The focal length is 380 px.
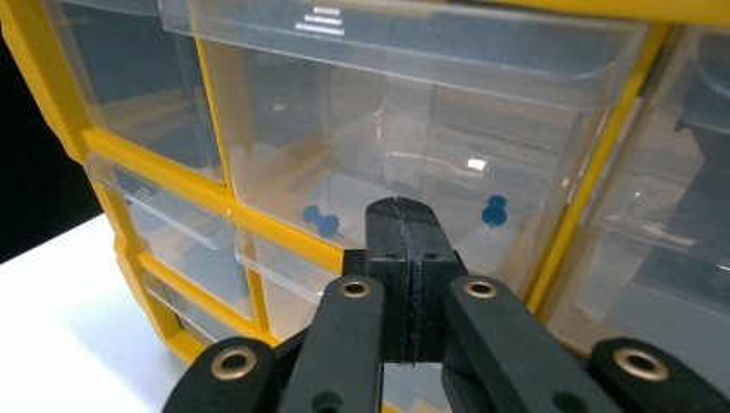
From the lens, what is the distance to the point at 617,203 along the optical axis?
0.267ft

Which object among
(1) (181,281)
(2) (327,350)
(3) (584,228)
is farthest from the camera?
(1) (181,281)

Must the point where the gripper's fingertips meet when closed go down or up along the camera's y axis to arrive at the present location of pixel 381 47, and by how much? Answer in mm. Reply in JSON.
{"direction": "up", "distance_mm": 41}

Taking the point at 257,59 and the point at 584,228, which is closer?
the point at 584,228

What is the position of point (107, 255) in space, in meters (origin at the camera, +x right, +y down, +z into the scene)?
(-0.297, 0.057, 0.431)

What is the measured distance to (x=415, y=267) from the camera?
0.270 ft

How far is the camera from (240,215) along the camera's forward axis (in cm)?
15.9

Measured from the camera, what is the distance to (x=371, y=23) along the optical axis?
0.288 feet

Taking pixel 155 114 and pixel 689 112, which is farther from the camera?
pixel 155 114

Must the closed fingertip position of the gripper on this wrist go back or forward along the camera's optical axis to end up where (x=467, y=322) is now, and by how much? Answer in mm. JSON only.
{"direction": "back", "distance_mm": 47}

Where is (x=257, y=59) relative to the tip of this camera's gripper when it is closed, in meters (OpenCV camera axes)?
(-0.047, -0.059, 0.021)

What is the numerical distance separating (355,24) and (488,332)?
0.07 metres

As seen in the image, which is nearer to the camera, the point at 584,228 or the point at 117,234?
the point at 584,228

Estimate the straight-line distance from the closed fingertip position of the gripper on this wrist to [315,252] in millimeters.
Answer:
35

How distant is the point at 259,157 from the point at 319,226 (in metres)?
0.04

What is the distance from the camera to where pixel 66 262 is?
16.52 inches

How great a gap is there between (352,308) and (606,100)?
6.1 centimetres

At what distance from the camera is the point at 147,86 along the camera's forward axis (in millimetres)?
167

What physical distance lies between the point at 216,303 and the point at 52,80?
0.15 metres

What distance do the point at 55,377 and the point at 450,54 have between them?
0.40m

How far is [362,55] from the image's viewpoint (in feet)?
0.28

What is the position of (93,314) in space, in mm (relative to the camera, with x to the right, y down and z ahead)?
(-265, 106, 364)

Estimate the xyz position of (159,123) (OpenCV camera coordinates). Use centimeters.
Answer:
(-9.6, -3.9, 17.5)

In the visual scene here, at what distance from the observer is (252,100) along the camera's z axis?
142 millimetres

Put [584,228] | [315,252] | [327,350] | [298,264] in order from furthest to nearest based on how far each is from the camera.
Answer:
1. [298,264]
2. [315,252]
3. [584,228]
4. [327,350]

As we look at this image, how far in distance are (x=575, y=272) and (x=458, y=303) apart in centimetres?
4.5

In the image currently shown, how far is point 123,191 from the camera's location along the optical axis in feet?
0.67
